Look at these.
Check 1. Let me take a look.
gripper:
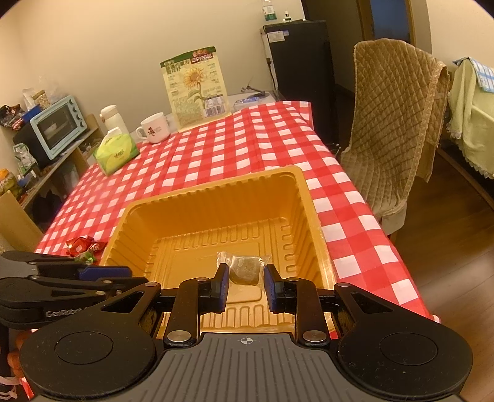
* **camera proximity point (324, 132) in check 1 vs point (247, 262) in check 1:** Point (247, 262) in check 1
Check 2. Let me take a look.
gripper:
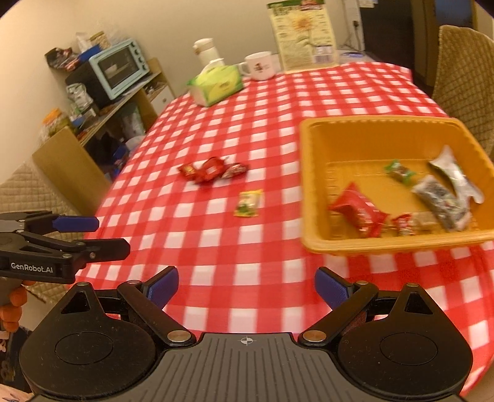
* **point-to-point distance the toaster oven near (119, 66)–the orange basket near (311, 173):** 1422 mm
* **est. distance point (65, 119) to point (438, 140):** 1399 mm
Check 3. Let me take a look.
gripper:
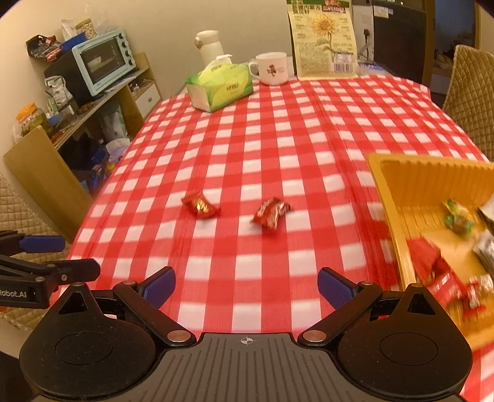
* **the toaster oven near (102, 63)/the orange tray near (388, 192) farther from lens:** The toaster oven
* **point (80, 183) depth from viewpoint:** 773 mm
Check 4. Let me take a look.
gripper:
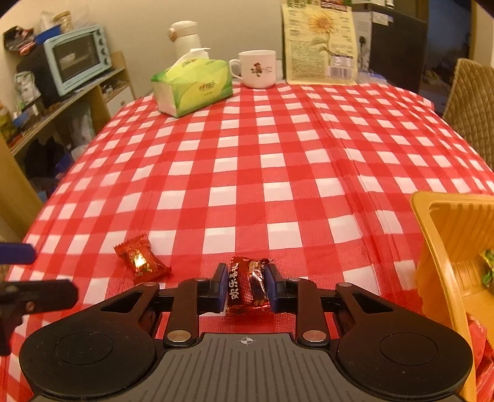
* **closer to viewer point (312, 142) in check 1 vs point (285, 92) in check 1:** Point (312, 142) in check 1
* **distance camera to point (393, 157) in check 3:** 217 mm
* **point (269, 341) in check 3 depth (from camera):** 55 mm
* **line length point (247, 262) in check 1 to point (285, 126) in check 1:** 506 mm
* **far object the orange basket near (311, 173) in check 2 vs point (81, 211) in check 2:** Point (81, 211) in check 2
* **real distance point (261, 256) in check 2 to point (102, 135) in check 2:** 1416 mm
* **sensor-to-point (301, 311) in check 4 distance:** 71 mm
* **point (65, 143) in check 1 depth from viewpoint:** 1081 mm
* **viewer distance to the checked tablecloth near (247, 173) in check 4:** 259 mm
